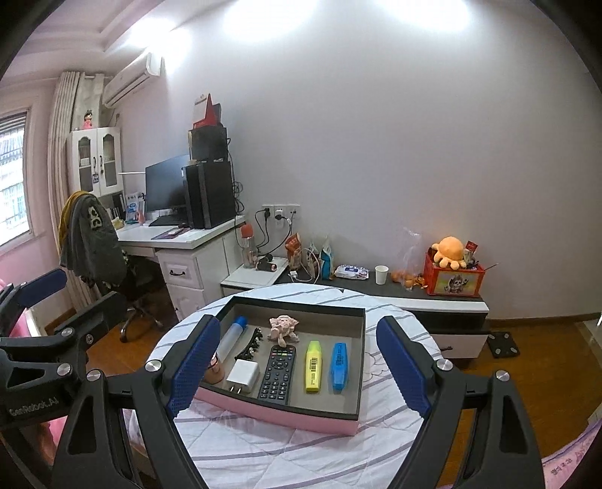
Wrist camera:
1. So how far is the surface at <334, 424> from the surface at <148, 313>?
approx 68.1 inches
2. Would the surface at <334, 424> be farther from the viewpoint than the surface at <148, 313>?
nope
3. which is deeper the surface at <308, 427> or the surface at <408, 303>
Probably the surface at <408, 303>.
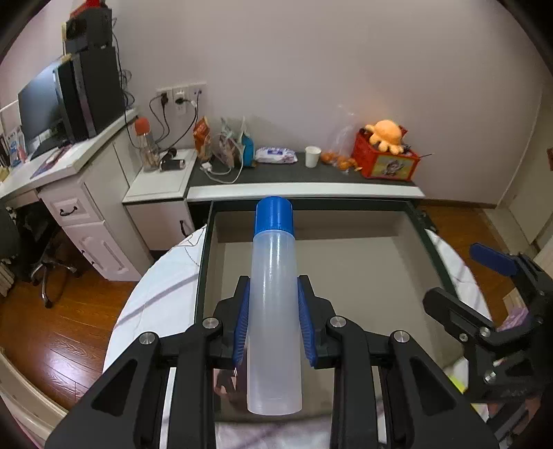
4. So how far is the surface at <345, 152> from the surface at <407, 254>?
approx 34.2 inches
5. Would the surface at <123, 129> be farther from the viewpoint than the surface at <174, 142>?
nope
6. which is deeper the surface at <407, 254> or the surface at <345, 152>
Probably the surface at <345, 152>.
